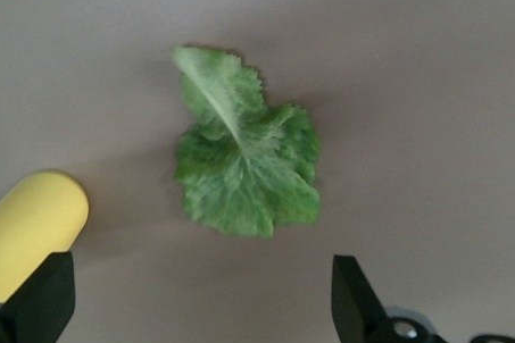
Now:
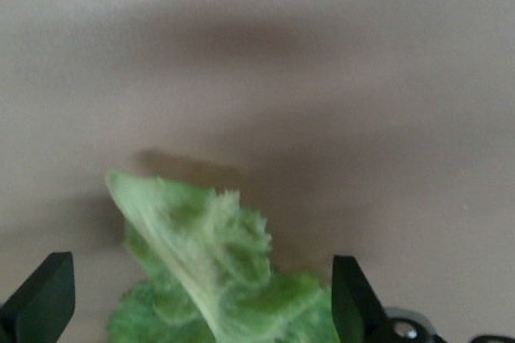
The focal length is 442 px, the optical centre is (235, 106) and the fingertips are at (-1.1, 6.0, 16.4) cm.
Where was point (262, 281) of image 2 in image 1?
[259, 107]
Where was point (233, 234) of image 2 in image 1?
[239, 80]
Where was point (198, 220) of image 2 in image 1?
[218, 69]
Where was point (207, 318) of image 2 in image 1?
[231, 130]
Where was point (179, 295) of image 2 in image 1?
[215, 124]
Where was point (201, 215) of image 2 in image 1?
[220, 66]
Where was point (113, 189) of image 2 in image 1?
[172, 54]
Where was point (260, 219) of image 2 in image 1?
[254, 72]
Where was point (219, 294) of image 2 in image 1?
[236, 117]
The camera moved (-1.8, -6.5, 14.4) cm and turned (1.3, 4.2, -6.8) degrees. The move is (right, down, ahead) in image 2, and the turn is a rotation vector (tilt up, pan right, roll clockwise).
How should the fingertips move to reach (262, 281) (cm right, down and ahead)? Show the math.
Match in image 1: (259, 107)
Lens distortion: small
Without the rotation = (259, 107) rotated by (-1.3, -4.2, 6.8) degrees = (226, 118)
Disparity in y = 118 - 281 = -163 px
Pixels from centre = 118 - 106 = 12 px
Depth = (focal length · move down - pixels from centre · move ahead) / disparity = (442 · (-6.5) - 12 · 14.4) / (-163) = (-2873 - 172.8) / (-163) = -3045.8 / (-163) = 18.7 cm
Right of the camera = (x - centre x) · depth / focal length = (262 - 235) · 18.7 / 442 = 1.1 cm
Down from the camera = (y - centre y) · depth / focal length = (281 - 106) · 18.7 / 442 = 7.4 cm
From the fingertips = (right, down, depth) - fingertips = (1.1, 7.4, 18.7) - (-1.1, 6.0, 16.4) = (2.2, 1.4, 2.3) cm
If I closed now, would that point be between the fingertips? no
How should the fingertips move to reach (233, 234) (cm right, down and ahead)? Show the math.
Match in image 1: (239, 80)
Lens distortion: small
Without the rotation = (239, 80) rotated by (-1.3, -4.2, 6.8) degrees = (209, 89)
Disparity in y = 89 - 234 = -145 px
Pixels from centre = 89 - 106 = -17 px
Depth = (focal length · move down - pixels from centre · move ahead) / disparity = (442 · (-6.5) - (-17) · 14.4) / (-145) = (-2873 - (-244.8)) / (-145) = -2628.2 / (-145) = 18.1 cm
Right of the camera = (x - centre x) · depth / focal length = (233 - 235) · 18.1 / 442 = -0.1 cm
Down from the camera = (y - centre y) · depth / focal length = (234 - 106) · 18.1 / 442 = 5.2 cm
From the fingertips = (right, down, depth) - fingertips = (-0.1, 5.2, 18.1) - (-1.1, 6.0, 16.4) = (1.0, -0.8, 1.7) cm
If I closed now, would that point be between the fingertips? no
